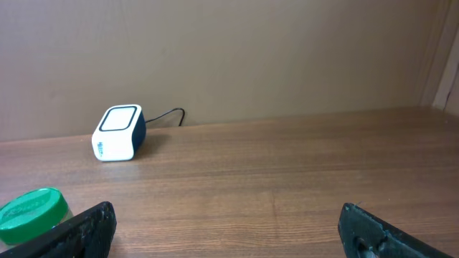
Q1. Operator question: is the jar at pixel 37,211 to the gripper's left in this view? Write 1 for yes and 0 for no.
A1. 1

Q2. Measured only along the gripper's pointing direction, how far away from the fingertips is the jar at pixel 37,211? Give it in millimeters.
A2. 120 mm in the pointing direction.

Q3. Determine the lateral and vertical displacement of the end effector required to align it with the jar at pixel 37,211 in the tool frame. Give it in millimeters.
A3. You'd move 211 mm left and 118 mm down.

